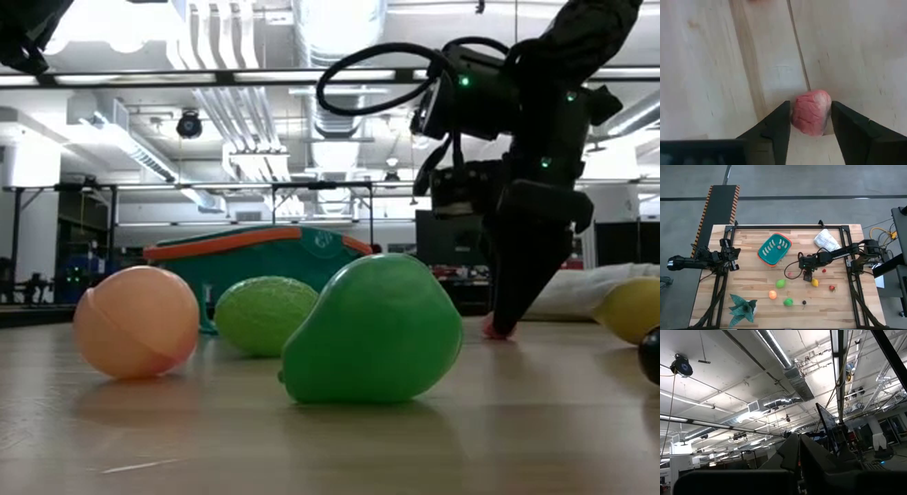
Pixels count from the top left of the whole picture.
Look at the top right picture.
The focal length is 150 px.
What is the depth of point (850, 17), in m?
0.10
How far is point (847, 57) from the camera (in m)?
0.10
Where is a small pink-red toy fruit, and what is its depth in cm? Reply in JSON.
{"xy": [811, 112], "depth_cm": 9.7}
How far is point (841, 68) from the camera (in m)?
0.11
